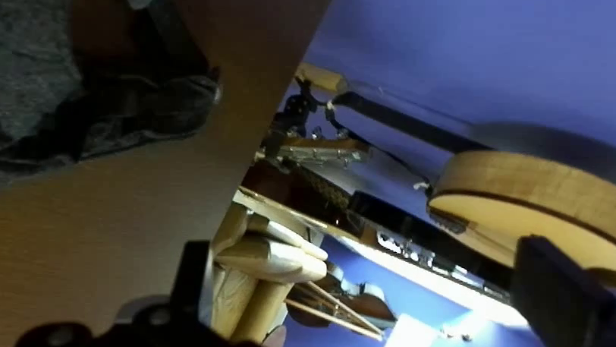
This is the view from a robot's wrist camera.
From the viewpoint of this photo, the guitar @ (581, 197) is 58.2cm away.
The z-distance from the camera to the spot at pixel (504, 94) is 60.4cm.
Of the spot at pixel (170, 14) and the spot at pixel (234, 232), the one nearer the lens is the spot at pixel (170, 14).
